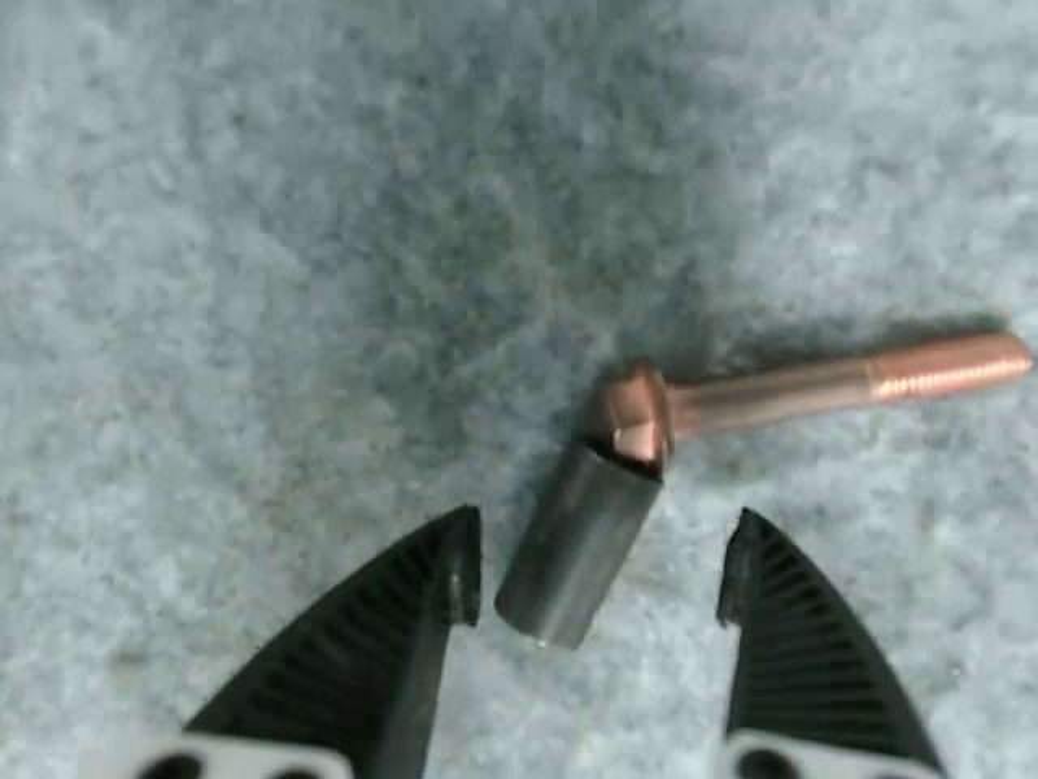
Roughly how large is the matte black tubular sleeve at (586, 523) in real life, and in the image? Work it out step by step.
True size ~ 3.4 cm
Endpoints: (530, 635), (618, 461)
Apparent size = sqrt((618 - 530)**2 + (635 - 461)**2) = 195 px
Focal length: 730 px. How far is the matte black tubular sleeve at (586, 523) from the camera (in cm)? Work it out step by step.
Depth = focal length * true size / apparent size = 730 * 3.4 / 195 = 12.7 cm
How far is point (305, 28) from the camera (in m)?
0.122
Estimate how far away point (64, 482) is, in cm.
13.6
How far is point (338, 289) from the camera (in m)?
0.129
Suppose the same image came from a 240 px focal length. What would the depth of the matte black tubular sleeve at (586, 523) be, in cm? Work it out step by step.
Depth = focal length * true size / apparent size = 240 * 3.4 / 195 = 4.2 cm
